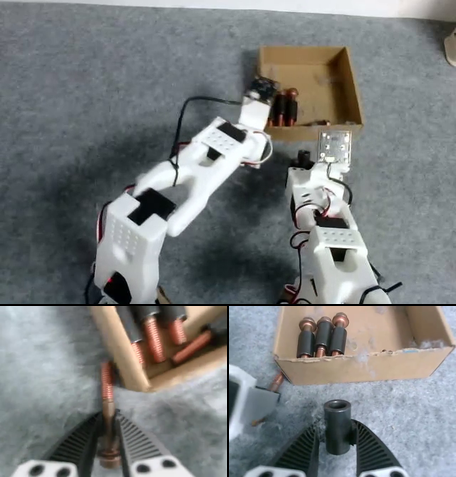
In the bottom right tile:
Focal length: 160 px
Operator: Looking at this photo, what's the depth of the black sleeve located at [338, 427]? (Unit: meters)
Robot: About 0.105 m.
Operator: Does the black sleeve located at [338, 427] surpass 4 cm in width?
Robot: Nope
